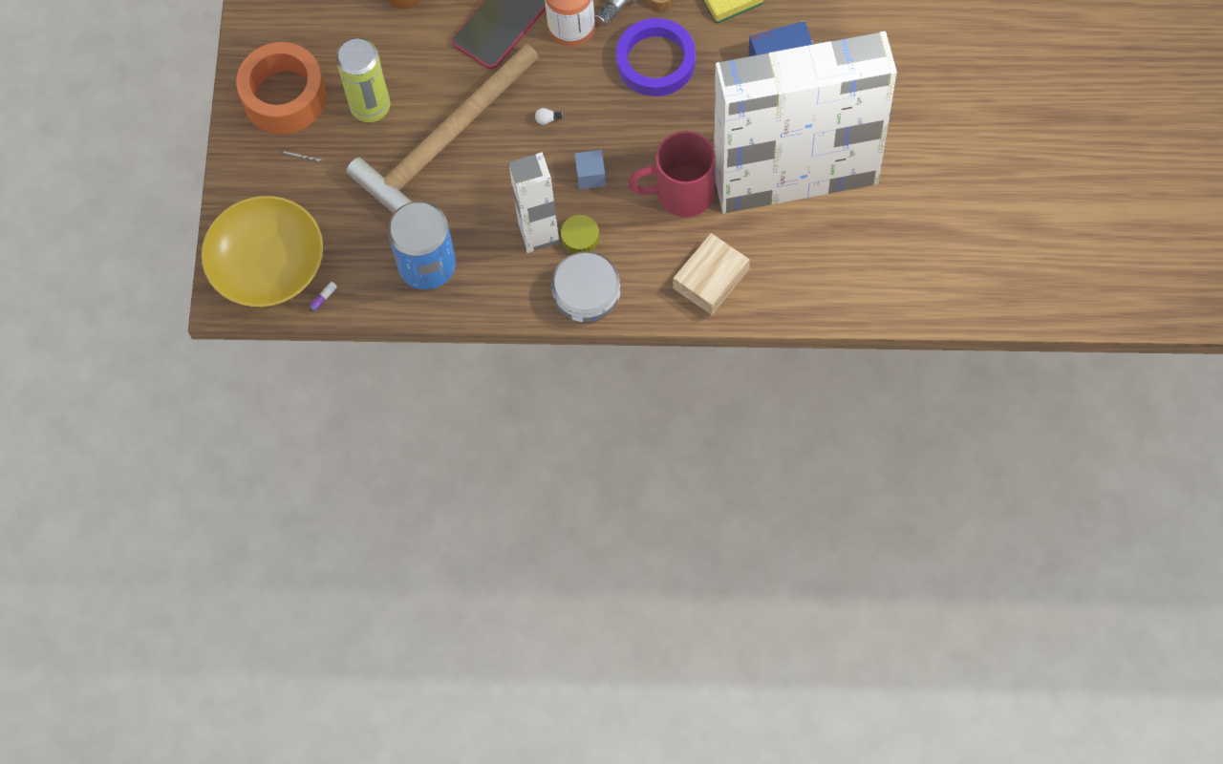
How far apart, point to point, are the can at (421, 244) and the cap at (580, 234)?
0.22 metres
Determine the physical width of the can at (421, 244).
0.07 metres
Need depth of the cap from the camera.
2.92 metres
